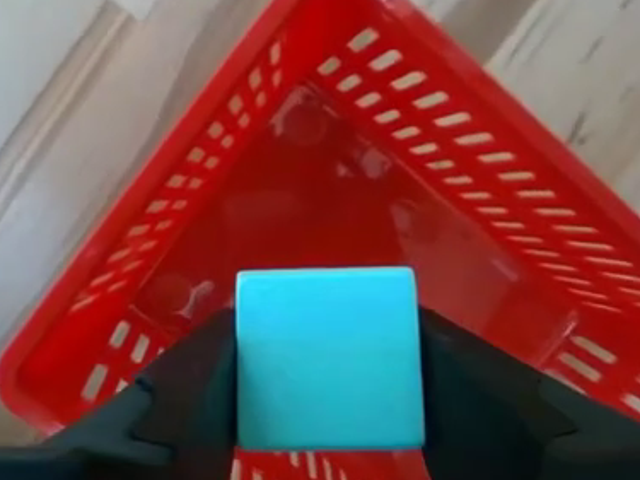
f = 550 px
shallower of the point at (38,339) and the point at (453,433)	the point at (453,433)
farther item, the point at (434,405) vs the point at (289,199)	the point at (289,199)
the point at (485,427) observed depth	7.3 cm
